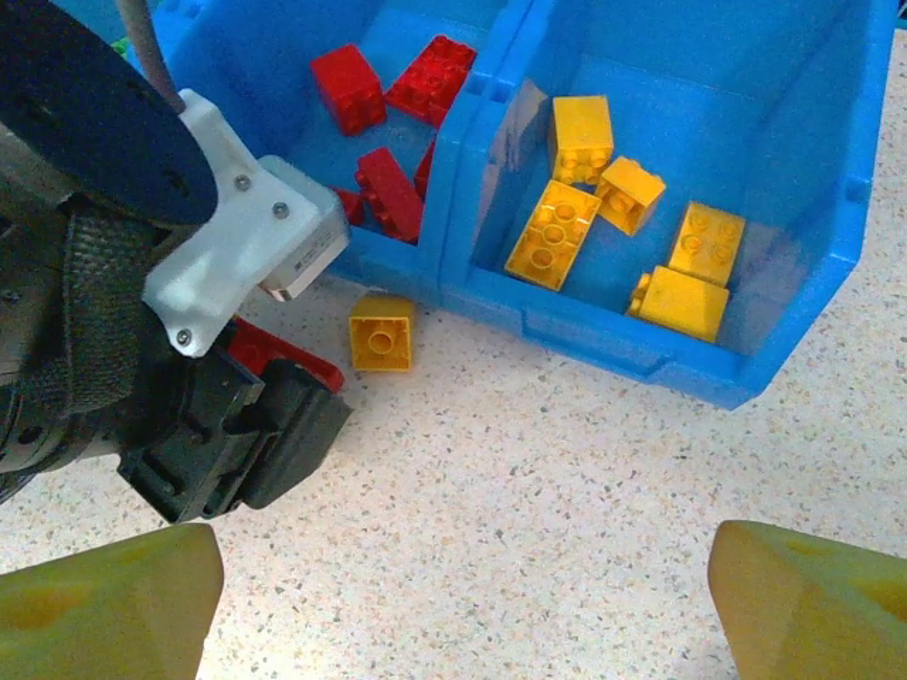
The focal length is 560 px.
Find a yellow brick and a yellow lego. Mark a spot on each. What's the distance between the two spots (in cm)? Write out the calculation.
Yellow brick: at (675, 301), depth ≈ 27.8 cm
Yellow lego: at (543, 255), depth ≈ 30.5 cm
Gap across the image ≈ 6.8 cm
Depth gap = 30.5 - 27.8 = 2.7 cm
Distance = √(gap across the image² + depth gap²) = √(6.8² + 2.7²) = 7.3 cm
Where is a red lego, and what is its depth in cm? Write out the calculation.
Position in the image: (347, 81)
Edge pixels: (324, 102), (376, 76)
Size in pixels = √((376 - 324)² + (102 - 76)²) = 58 px
Actual size ≈ 3.6 cm
Distance from the camera = focal length · actual size / size in pixels = 560 · 3.6 / 58 = 34.8 cm
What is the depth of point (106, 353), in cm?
12.7
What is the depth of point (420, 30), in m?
0.39
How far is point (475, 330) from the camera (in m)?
0.31
